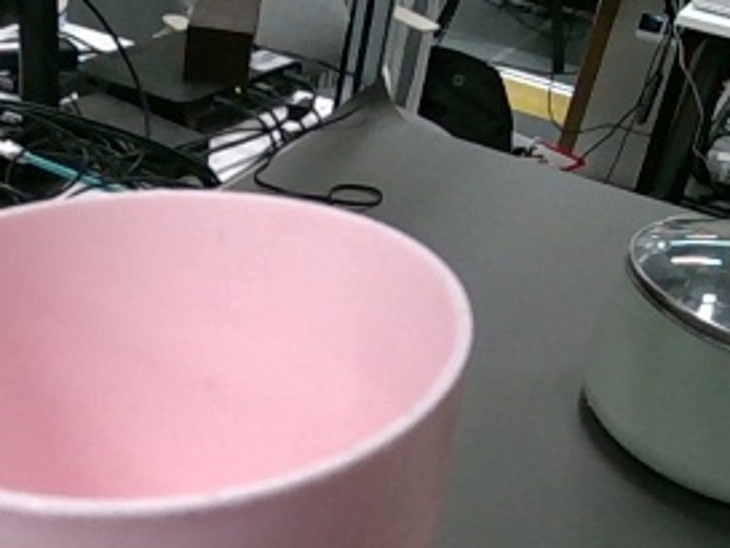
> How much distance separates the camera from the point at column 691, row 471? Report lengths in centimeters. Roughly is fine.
~78 centimeters
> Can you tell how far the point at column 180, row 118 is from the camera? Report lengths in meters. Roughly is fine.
~1.21 meters
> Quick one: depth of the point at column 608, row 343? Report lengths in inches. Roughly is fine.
~33 inches
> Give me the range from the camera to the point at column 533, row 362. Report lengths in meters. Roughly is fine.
~0.93 meters
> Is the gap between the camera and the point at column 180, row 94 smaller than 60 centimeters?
no
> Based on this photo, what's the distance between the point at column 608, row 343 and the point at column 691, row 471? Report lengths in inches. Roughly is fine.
~5 inches
